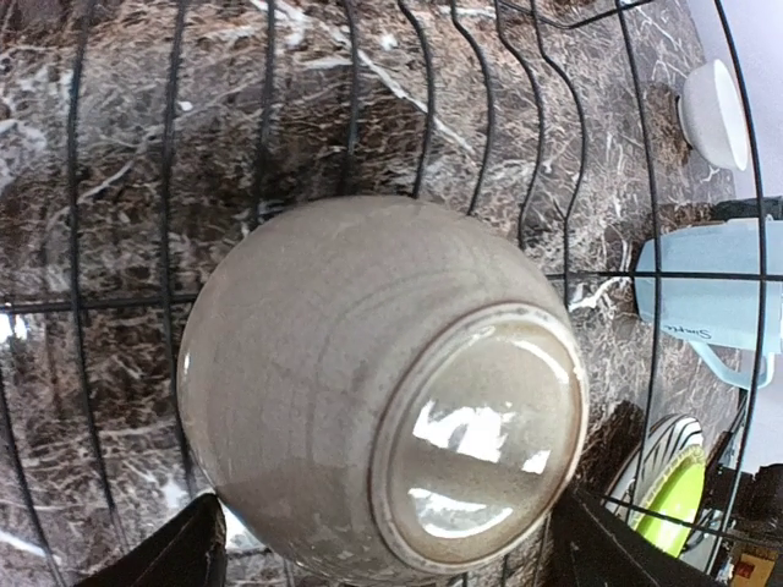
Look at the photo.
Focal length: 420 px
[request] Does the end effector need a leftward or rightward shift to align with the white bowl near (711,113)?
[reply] Confirmed: right.
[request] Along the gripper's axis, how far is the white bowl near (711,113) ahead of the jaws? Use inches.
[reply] Roughly 10 inches ahead of the tips.
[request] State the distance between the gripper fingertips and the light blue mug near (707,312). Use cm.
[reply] Around 23 centimetres, I'd say.
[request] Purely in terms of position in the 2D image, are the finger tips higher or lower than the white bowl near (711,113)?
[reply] In the 2D image, the finger tips appear lower than the white bowl near (711,113).
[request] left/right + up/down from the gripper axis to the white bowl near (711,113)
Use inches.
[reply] It's 11 inches to the right and 5 inches up.
